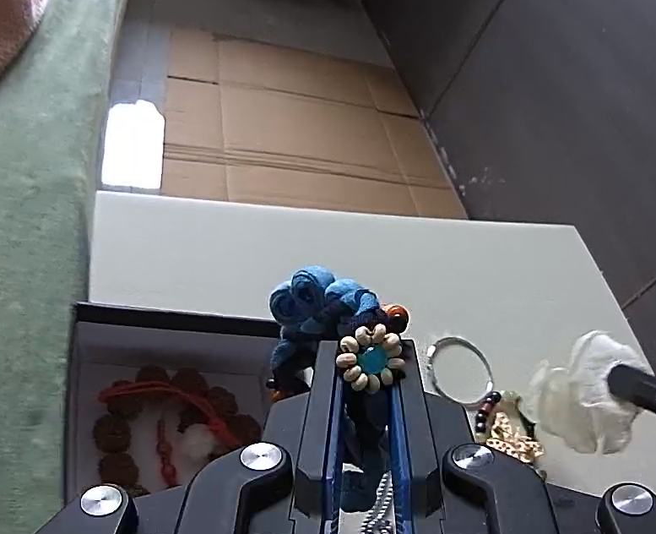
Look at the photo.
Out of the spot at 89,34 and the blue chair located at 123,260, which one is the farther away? Not found
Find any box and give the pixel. 172,335
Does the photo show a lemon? No
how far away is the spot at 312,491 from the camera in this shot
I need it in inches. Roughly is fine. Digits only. 3
